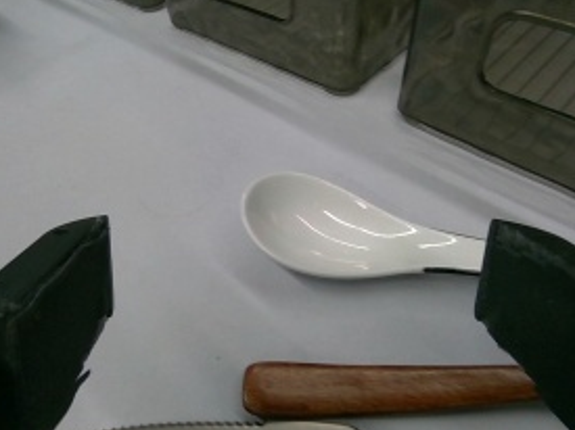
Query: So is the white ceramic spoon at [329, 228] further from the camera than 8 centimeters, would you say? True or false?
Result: True.
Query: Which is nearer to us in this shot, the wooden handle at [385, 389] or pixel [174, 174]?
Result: wooden handle at [385, 389]
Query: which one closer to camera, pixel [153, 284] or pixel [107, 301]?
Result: pixel [107, 301]
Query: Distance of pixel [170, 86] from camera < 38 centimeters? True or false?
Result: True.
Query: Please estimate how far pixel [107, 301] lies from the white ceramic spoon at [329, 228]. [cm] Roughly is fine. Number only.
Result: 10
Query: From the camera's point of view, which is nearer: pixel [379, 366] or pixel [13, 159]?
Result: pixel [379, 366]
